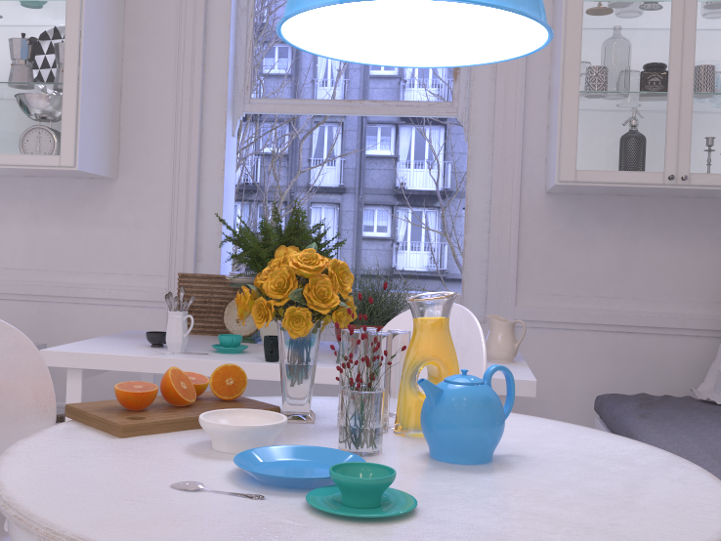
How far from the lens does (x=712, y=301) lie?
3412mm

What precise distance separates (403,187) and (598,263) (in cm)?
354

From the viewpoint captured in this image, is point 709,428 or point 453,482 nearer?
point 453,482

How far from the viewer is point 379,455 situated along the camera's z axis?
56.5 inches

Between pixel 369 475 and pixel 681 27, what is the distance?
2.43m

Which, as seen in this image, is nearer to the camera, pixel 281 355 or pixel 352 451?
pixel 352 451

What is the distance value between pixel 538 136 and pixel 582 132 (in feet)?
1.36

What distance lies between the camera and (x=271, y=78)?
12.3ft

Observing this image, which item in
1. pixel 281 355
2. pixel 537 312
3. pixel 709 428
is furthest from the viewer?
pixel 537 312

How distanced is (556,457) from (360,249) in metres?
5.49

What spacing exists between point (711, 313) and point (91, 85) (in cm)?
259

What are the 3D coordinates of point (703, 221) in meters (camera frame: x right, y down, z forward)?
(1.34, -0.19, 3.41)

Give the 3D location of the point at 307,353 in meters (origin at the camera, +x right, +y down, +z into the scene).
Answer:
(-0.10, 0.16, 1.66)

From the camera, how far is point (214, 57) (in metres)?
3.67

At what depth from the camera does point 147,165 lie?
3674 millimetres

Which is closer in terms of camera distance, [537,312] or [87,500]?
[87,500]

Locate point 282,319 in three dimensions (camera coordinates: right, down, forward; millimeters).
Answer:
(-141, 90, 1573)

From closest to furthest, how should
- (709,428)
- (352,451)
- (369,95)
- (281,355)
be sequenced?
(352,451) → (281,355) → (709,428) → (369,95)

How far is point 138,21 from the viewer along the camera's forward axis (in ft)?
12.0

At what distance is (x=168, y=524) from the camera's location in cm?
103

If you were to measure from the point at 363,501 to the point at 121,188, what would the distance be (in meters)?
2.85

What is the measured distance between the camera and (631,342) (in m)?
3.45

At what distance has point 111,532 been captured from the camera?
3.25ft
